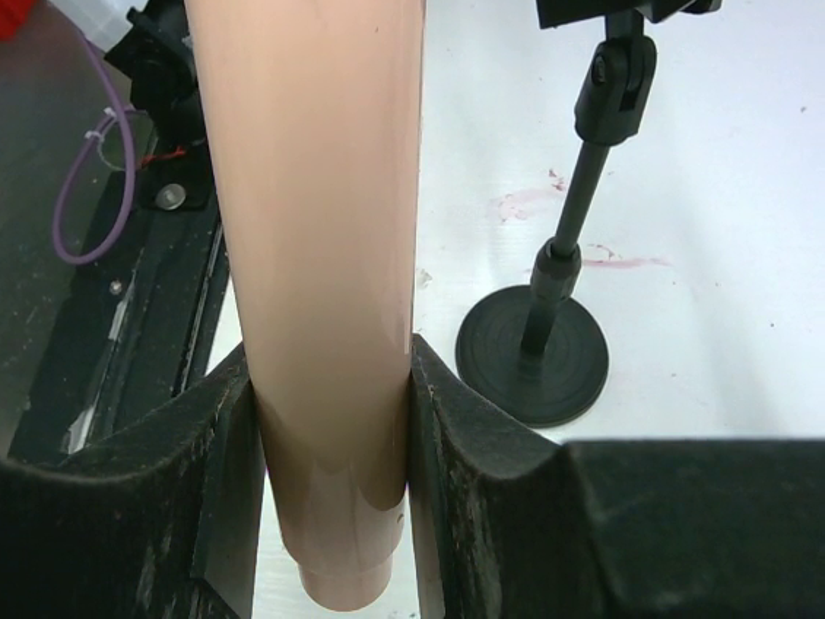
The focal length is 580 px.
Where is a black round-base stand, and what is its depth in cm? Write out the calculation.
Pixel: (543, 389)
Opposite edges: (473, 309), (597, 396)
Apparent size = sqrt((597 - 473)^2 + (396 - 309)^2) = 151 px
Physical size: about 10.8 cm
Distance from the camera = focal length * physical size / apparent size = 580 * 10.8 / 151 = 41.5 cm
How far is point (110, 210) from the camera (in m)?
0.555
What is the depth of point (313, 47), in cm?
7.0
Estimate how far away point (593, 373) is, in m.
0.409
